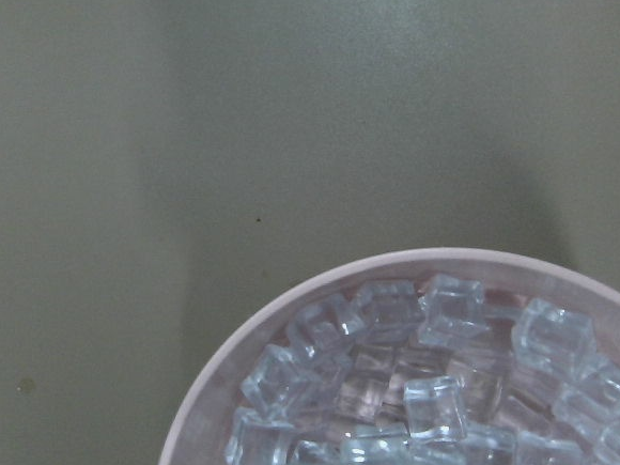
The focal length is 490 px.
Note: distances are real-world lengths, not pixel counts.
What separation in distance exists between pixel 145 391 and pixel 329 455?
0.382ft

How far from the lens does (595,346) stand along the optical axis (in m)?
0.186

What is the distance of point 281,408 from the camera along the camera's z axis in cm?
20.6

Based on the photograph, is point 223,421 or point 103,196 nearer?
point 223,421

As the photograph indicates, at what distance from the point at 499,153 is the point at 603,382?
115 millimetres

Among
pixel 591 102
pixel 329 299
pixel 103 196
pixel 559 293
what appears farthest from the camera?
pixel 103 196

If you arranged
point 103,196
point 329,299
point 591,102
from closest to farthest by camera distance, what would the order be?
point 329,299 → point 591,102 → point 103,196

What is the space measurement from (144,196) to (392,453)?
18.2 cm

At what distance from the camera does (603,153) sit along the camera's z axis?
244 millimetres

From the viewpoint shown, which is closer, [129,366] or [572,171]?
[572,171]

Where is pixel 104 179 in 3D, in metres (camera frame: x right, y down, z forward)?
(-0.113, -0.029, 0.271)

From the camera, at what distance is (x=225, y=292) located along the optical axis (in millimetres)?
266

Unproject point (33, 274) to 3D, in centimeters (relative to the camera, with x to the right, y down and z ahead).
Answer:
(-15.5, 2.3, 27.7)

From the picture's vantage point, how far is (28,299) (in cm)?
27.8

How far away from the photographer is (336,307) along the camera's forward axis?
20.0cm

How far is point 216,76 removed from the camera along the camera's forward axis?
0.262 metres

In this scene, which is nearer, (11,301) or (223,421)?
(223,421)

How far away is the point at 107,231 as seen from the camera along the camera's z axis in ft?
0.891

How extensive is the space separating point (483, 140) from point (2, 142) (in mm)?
262

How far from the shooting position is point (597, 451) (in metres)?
0.191

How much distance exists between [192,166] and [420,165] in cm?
12.0

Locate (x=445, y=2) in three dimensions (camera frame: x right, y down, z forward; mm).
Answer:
(68, -116, 249)
